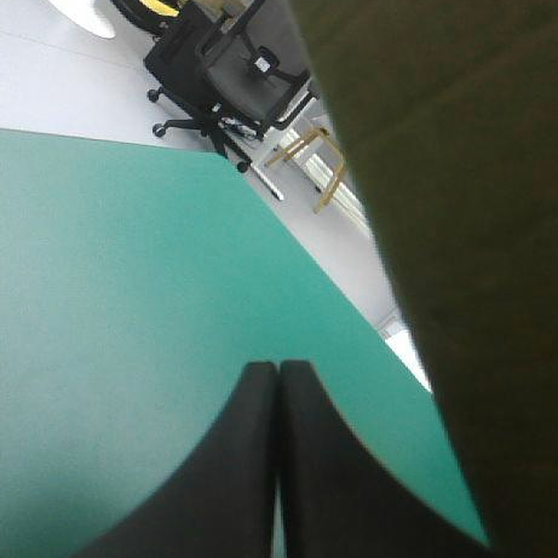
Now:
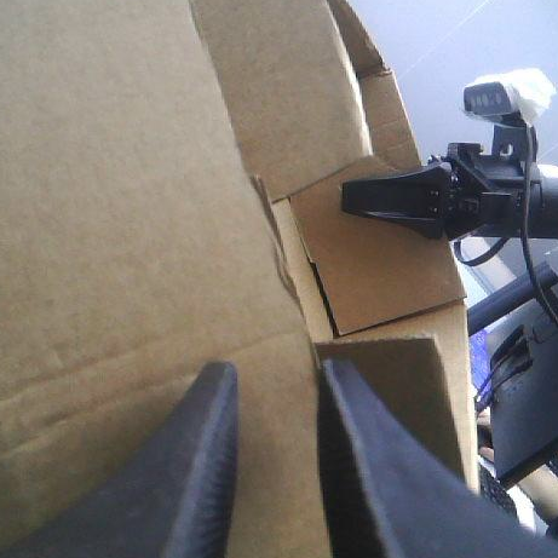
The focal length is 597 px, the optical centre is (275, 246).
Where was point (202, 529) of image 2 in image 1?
on the gripper
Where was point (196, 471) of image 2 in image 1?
on the gripper
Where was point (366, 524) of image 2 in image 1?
on the gripper
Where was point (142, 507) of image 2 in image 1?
on the gripper
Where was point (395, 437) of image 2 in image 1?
on the gripper
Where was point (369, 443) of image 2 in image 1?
on the gripper
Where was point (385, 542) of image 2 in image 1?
on the gripper
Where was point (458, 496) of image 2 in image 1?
on the gripper
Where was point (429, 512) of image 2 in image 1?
on the gripper
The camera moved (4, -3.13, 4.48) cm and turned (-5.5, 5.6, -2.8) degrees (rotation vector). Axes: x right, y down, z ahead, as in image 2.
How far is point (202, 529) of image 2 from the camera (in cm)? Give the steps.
Match in image 1: it moves with the camera, so can't triangulate
Depth by eye ≈ 7.5 cm
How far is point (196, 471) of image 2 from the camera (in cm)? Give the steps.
Match in image 1: it moves with the camera, so can't triangulate
Depth by eye ≈ 7.8 cm
